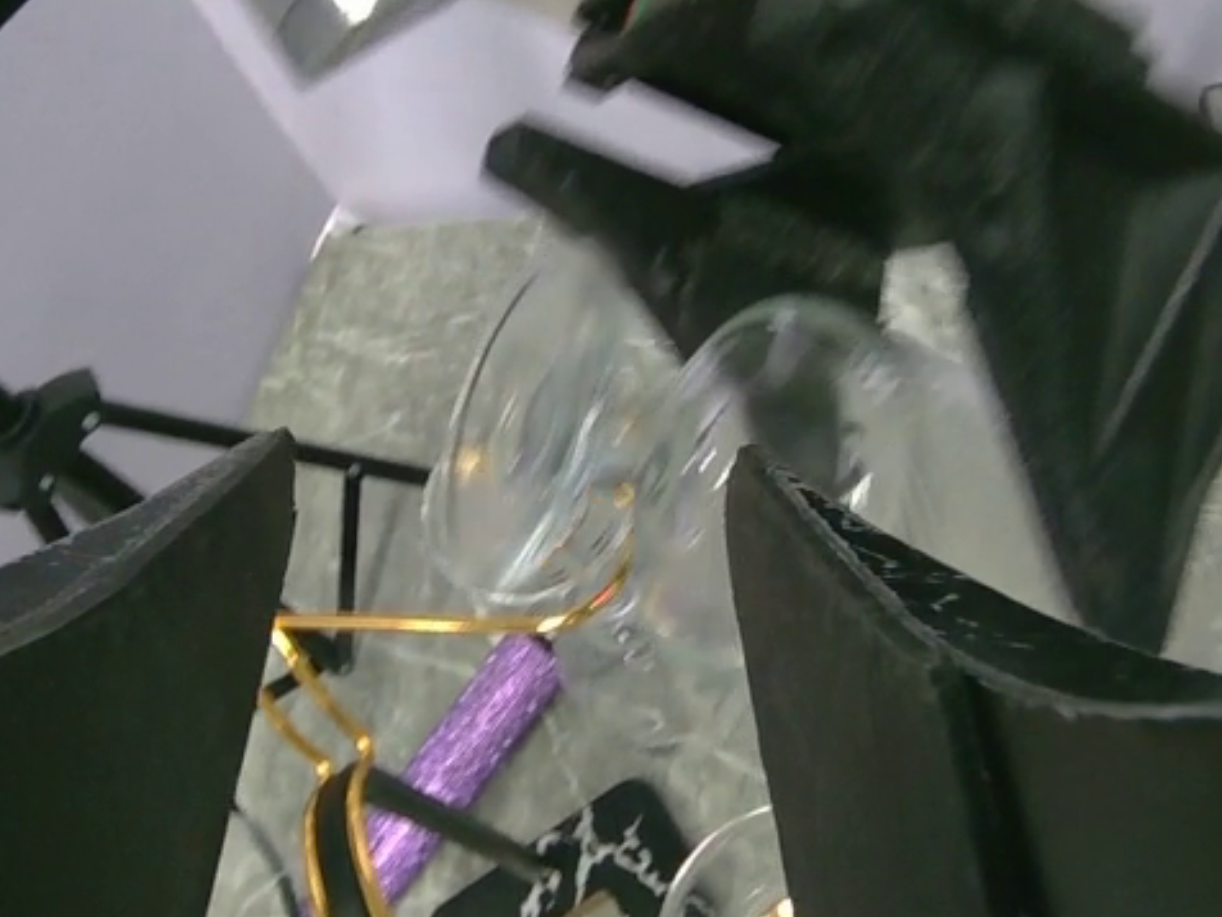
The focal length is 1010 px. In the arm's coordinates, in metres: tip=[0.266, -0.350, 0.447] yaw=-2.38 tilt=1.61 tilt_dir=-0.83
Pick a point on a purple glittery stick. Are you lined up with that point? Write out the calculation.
Purple glittery stick: pixel (504, 699)
Where the gripper would land if lowered straight down: below the picture
Offset right in the picture ≈ -0.167 m
Offset up in the picture ≈ 0.136 m
Picture right, in the arm's axes = (cos(yaw), sin(yaw)) = (cos(-2.38), sin(-2.38)) = (-0.724, -0.690)
Picture up, in the arm's axes = (-sin(yaw), cos(yaw)) = (0.690, -0.724)
Move = offset right × picture right + offset up × picture up = -0.167 × (-0.724, -0.690) + 0.136 × (0.690, -0.724) = (0.215, 0.017) m
New position = tip + move = (0.266, -0.350) + (0.215, 0.017) = (0.481, -0.333) m
Length of the move = √(0.215² + 0.017²) = 0.216 m
Lined up (within 0.02 m)? 0.216 ≥ 0.02, so no
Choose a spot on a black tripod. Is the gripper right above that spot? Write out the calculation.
Black tripod: pixel (24, 466)
Where the gripper would land if lowered straight down: below the picture
Offset right in the picture ≈ -0.275 m
Offset up in the picture ≈ 0.149 m
Picture right, in the arm's axes = (cos(yaw), sin(yaw)) = (cos(-2.38), sin(-2.38)) = (-0.724, -0.690)
Picture up, in the arm's axes = (-sin(yaw), cos(yaw)) = (0.690, -0.724)
Move = offset right × picture right + offset up × picture up = -0.275 × (-0.724, -0.690) + 0.149 × (0.690, -0.724) = (0.302, 0.082) m
New position = tip + move = (0.266, -0.350) + (0.302, 0.082) = (0.568, -0.268) m
Length of the move = √(0.302² + 0.082²) = 0.313 m
Lined up (within 0.02 m)? 0.313 ≥ 0.02, so no
